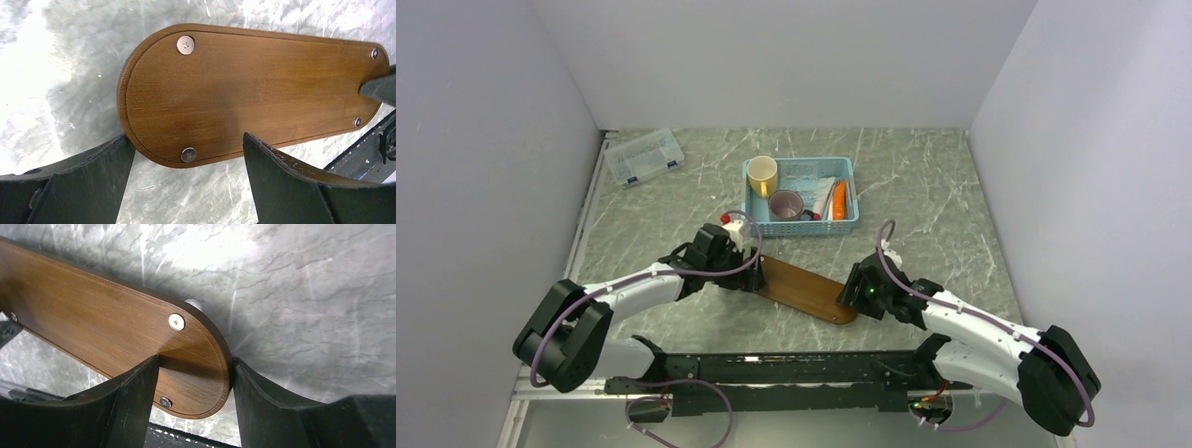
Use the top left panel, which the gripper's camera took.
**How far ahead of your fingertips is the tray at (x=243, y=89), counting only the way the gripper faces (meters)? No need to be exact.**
0.03 m

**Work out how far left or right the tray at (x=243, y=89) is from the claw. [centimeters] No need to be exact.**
Right 4 cm

